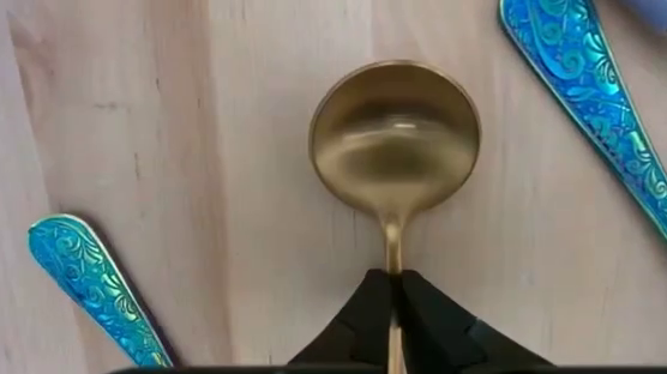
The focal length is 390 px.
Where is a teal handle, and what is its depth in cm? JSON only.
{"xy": [70, 252], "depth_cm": 9.9}
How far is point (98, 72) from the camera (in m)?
0.093
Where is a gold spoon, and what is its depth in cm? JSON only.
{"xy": [395, 124], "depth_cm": 8.7}
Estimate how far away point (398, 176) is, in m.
0.089
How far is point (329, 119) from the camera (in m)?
0.087
